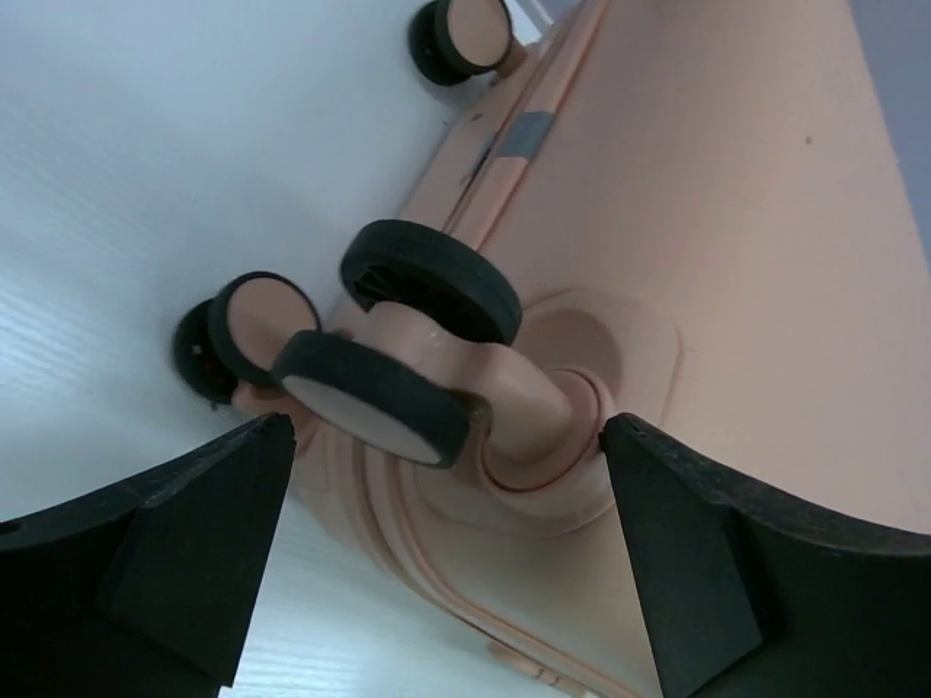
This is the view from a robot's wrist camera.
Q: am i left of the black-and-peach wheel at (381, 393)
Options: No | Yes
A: No
